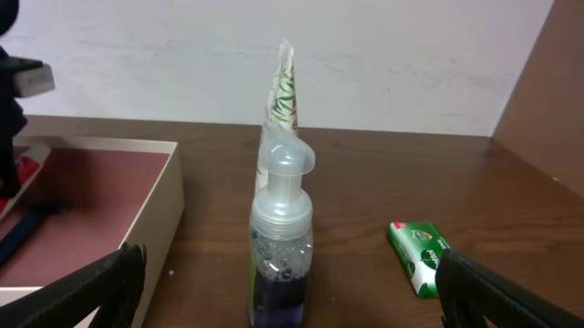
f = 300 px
[INFO] the green packet side relative to gripper (left/right): right
[INFO] finger-to-bottle gap (m): 0.09
[INFO] measured depth of the green packet (m): 0.32
